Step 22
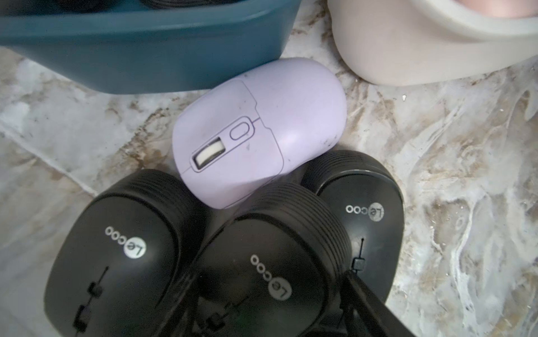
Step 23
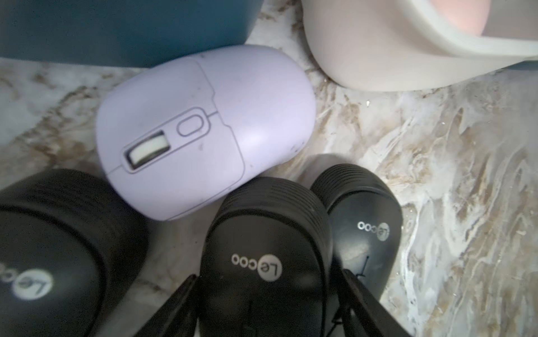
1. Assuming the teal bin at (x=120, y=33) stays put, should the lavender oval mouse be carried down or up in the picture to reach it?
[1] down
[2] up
2
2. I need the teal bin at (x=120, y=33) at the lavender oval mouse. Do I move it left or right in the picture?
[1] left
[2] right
2
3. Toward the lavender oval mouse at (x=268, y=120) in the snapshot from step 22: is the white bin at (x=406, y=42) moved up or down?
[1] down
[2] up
1
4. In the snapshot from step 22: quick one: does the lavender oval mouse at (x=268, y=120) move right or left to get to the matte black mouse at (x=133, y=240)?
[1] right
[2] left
2
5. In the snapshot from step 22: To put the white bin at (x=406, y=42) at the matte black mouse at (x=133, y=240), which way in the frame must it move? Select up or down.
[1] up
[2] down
2
